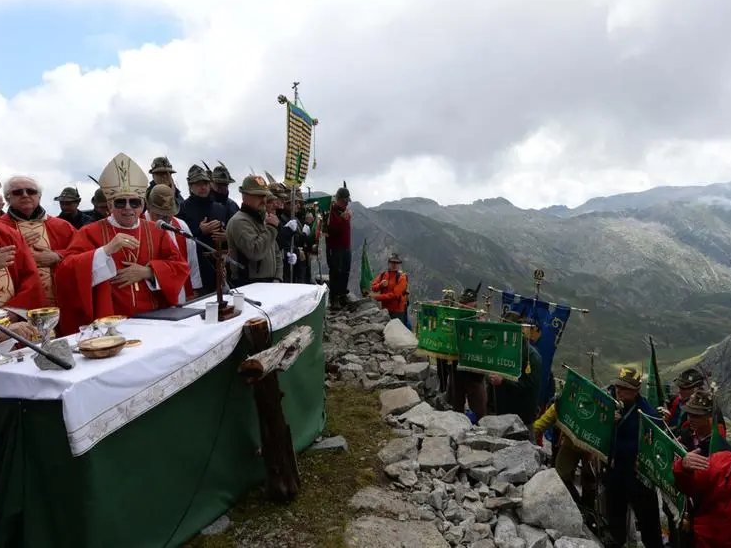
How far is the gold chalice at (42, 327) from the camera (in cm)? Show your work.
Edge pixels: (41, 307), (41, 344)
Real size ≈ 27.3 cm
Size in the image = 344 − 307 = 37 px
Focal length ≈ 510 px
Distance from the camera = focal length × real size ÷ size in the image = 510 × 27.3 ÷ 37 = 376.3 cm
